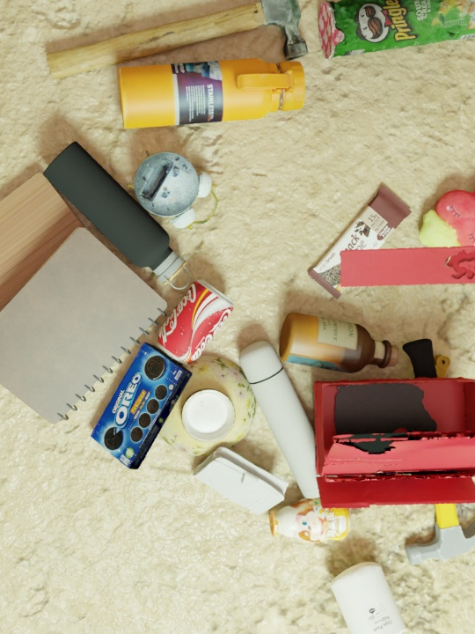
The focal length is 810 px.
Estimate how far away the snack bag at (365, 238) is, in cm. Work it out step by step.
Edges: (398, 196), (321, 285)
Real size ~ 16.0 cm
Size in pixels = sqrt((398 - 321)**2 + (285 - 196)**2) = 118 px
Depth = focal length * real size / size in pixels = 810 * 16.0 / 118 = 109.8 cm
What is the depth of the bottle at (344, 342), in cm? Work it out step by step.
Edges: (279, 335), (396, 355)
Real size ~ 16.0 cm
Size in pixels = sqrt((396 - 279)**2 + (355 - 335)**2) = 119 px
Depth = focal length * real size / size in pixels = 810 * 16.0 / 119 = 108.9 cm
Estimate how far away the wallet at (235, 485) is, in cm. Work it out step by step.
Edges: (204, 460), (280, 503)
Real size ~ 11.9 cm
Size in pixels = sqrt((280 - 204)**2 + (503 - 460)**2) = 87 px
Depth = focal length * real size / size in pixels = 810 * 11.9 / 87 = 110.8 cm
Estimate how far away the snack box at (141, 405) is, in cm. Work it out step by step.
Edges: (169, 357), (113, 456)
Real size ~ 15.1 cm
Size in pixels = sqrt((169 - 113)**2 + (456 - 357)**2) = 114 px
Depth = focal length * real size / size in pixels = 810 * 15.1 / 114 = 107.3 cm
